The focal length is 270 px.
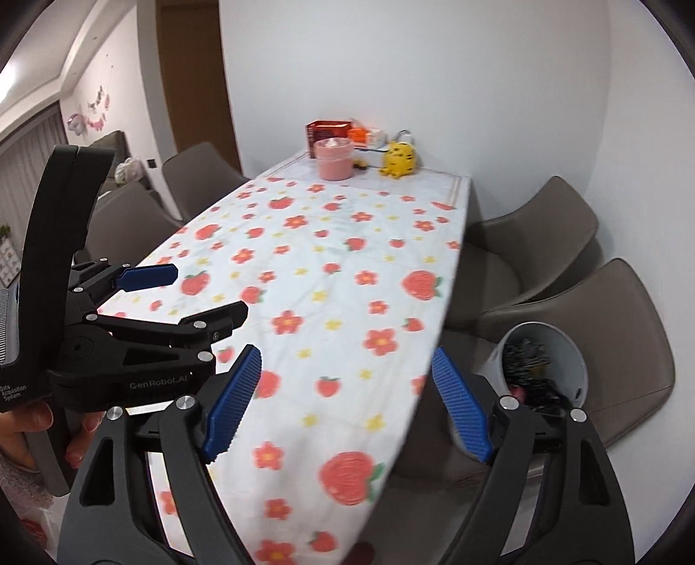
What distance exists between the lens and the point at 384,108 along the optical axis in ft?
2.976

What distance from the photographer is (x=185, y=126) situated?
5.988 feet

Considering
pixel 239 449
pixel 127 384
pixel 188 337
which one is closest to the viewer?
pixel 127 384

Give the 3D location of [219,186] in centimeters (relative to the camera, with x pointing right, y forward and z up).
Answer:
(-68.9, 125.5, 51.3)

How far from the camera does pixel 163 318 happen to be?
1.555 ft

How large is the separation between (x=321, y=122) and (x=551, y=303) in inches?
43.48

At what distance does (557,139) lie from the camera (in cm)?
66.3

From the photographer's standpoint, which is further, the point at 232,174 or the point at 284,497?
the point at 232,174

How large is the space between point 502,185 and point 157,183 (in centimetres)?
269.6

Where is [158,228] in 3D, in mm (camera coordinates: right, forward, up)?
(-858, 975, 240)

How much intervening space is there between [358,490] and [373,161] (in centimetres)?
102.5

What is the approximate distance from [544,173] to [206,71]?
2.866 m

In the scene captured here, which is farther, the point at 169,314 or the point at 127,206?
the point at 127,206

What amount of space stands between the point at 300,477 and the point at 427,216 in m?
0.683

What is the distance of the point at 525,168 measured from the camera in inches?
31.73

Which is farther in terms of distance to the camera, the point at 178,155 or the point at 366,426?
the point at 178,155

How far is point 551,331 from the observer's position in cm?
43.9

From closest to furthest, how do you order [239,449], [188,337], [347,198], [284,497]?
[188,337], [284,497], [239,449], [347,198]

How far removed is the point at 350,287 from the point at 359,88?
87.3 centimetres

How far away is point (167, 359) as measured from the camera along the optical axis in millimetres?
93

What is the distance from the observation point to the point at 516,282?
91.4 centimetres

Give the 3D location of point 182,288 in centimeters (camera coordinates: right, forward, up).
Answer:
(-38.4, 53.9, -1.5)

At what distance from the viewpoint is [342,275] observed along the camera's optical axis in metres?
0.551
